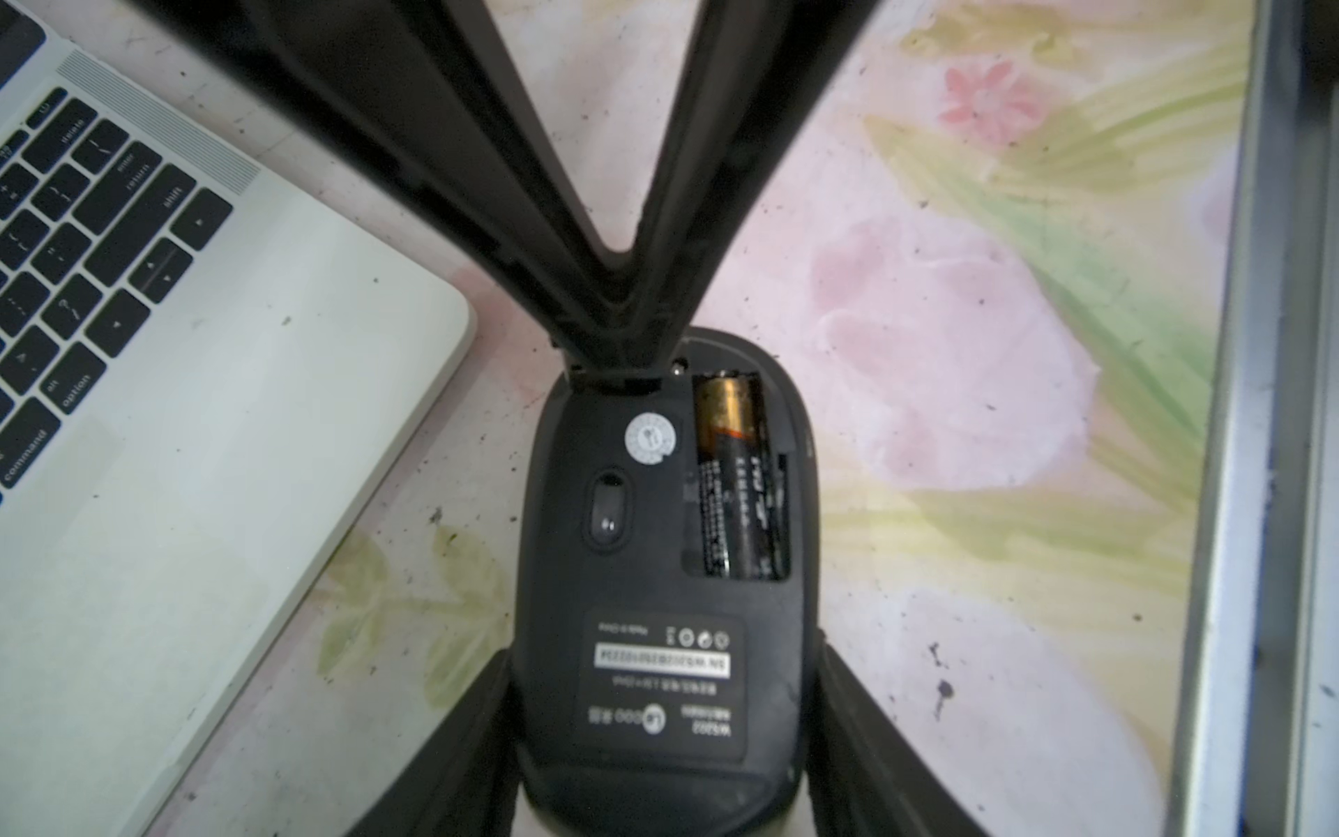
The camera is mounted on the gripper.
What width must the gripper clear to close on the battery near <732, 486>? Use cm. 1.4 centimeters
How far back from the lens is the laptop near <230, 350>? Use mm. 135 millimeters
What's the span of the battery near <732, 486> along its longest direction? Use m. 0.039 meters
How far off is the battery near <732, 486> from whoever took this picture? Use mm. 92 millimeters
